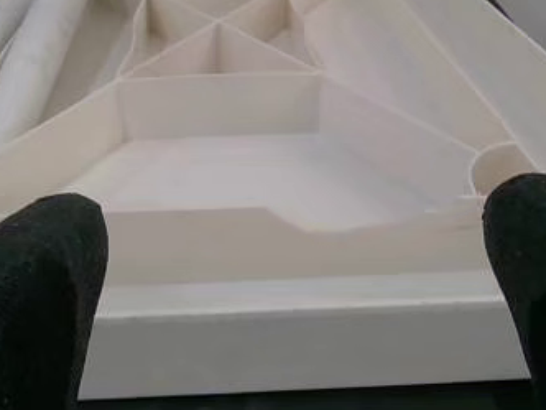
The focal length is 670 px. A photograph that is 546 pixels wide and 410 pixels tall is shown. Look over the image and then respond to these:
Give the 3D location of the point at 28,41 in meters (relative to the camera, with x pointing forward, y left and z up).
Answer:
(0.333, 0.127, 0.085)

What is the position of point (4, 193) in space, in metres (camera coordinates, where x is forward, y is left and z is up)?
(0.256, 0.106, 0.005)

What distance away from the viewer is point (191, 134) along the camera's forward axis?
0.326 metres

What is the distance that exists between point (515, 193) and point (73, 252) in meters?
0.061

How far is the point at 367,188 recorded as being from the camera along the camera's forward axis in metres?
0.283

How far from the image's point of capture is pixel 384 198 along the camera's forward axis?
0.276 m

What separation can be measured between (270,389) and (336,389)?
0.070ft

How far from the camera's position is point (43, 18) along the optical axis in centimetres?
35.4

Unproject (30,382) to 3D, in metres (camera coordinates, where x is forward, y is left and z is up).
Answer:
(0.074, 0.027, -0.019)

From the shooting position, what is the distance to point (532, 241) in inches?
3.53

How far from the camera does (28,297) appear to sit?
0.073 meters

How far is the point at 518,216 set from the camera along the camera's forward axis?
93mm

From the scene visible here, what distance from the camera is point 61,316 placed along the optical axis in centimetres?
8.2

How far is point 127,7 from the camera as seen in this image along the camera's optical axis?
0.457m
